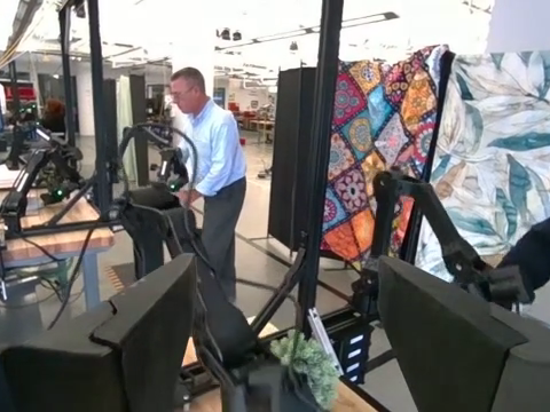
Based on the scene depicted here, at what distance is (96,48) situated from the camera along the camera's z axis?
150.8 cm

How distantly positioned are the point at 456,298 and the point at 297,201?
11.229 ft

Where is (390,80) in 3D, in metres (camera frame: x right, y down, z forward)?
(0.818, -0.895, 2.687)

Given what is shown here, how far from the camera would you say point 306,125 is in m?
3.392

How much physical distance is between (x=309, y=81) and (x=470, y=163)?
1635 mm

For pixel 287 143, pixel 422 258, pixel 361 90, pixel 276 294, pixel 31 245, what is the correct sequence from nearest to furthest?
1. pixel 276 294
2. pixel 31 245
3. pixel 422 258
4. pixel 361 90
5. pixel 287 143

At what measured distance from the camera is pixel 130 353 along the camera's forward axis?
6.0cm

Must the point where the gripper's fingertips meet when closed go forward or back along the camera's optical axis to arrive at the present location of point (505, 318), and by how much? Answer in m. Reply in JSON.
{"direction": "back", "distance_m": 0.040}

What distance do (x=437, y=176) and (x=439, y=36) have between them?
2447 millimetres

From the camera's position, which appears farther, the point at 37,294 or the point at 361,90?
the point at 361,90

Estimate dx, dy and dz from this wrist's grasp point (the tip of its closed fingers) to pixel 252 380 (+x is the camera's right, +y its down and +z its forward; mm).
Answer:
(-36, 214, 383)

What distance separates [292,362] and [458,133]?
2.007 metres

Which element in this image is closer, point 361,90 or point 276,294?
point 276,294

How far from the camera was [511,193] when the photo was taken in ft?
6.751

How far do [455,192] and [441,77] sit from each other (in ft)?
2.268

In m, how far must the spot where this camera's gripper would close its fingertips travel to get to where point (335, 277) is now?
3.283

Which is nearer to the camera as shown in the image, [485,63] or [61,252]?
[61,252]

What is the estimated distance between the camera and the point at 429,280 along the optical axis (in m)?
0.088

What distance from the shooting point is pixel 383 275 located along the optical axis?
10.6 centimetres

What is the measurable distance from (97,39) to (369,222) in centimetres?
234.3

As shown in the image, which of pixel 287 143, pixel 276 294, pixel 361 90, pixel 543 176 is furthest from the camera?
pixel 287 143

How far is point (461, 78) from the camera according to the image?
7.153 ft

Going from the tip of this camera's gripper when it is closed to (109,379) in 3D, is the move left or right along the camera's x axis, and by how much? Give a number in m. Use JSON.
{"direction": "left", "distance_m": 0.030}

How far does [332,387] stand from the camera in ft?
2.094

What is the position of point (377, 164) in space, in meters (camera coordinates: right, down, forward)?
(0.788, -0.323, 2.912)

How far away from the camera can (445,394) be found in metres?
0.077

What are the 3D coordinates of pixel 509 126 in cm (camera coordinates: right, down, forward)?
(125.2, -42.6, 203.2)
